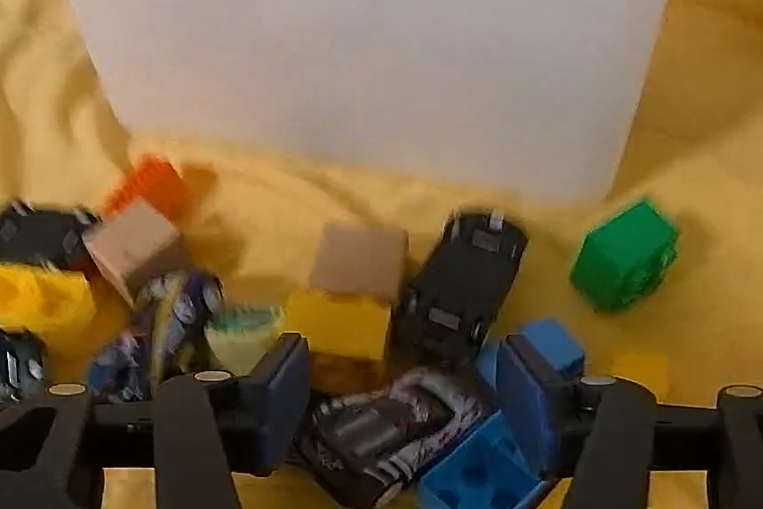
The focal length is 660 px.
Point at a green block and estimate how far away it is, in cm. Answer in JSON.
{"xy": [626, 256], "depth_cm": 21.6}
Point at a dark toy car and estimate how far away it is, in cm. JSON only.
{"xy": [382, 442], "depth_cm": 16.9}
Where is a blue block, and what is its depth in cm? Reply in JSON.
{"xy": [484, 473], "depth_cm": 17.4}
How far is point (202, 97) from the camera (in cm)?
27.5
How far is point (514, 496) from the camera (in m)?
0.17
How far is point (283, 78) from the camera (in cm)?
25.5
